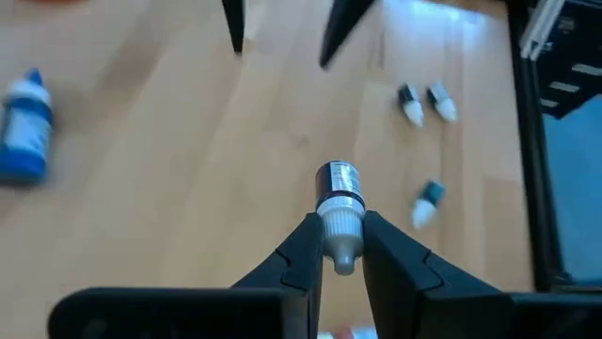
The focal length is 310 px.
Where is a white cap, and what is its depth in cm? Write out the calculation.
Position in the image: (412, 107)
Edges: (409, 101), (421, 125)
Apparent span = √((421 - 409)² + (125 - 101)²) = 27 px
True span ≈ 2.9 cm
Distance = focal length · true span / apparent span = 310 · 2.9 / 27 = 33.3 cm
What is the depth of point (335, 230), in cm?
9.5
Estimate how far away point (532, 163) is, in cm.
33.0
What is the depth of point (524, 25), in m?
0.415
